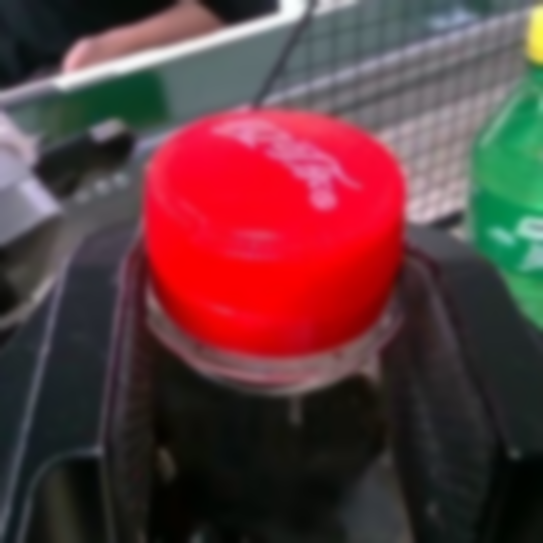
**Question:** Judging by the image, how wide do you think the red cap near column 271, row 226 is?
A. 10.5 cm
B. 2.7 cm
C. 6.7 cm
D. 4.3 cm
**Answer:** B.

